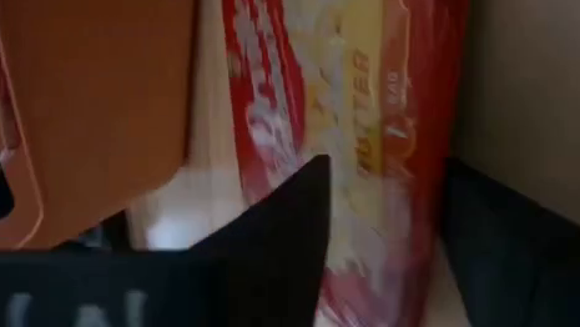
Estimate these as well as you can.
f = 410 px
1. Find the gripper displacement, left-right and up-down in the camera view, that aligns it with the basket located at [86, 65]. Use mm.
115 mm to the left, 17 mm up
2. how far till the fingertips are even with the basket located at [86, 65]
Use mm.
57 mm
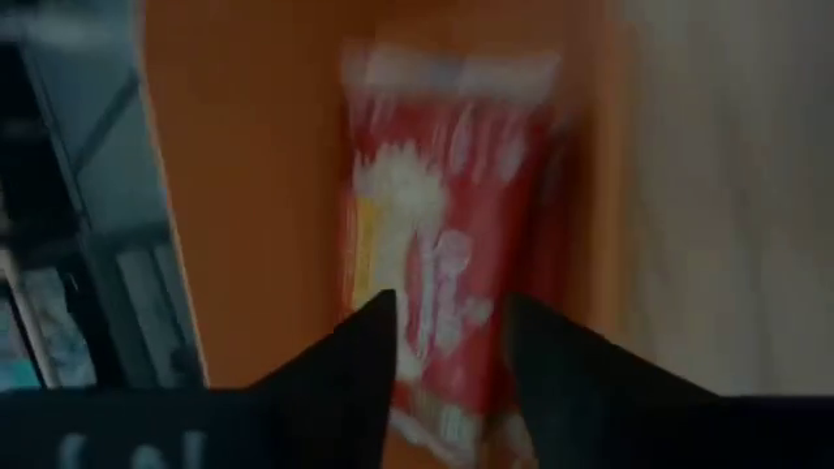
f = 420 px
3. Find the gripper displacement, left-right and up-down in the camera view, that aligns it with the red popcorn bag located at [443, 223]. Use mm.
1 mm to the left, 4 mm up
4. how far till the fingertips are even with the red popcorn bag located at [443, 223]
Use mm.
62 mm
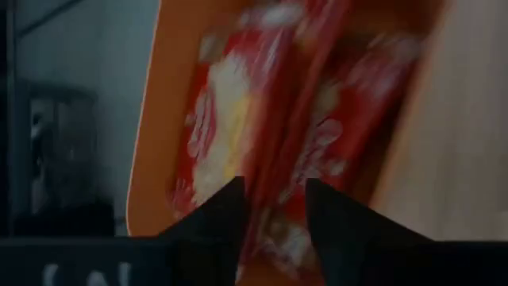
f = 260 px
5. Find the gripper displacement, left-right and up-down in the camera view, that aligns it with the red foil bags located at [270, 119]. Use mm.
2 mm to the left, 17 mm up
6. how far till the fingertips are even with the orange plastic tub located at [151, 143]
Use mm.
105 mm
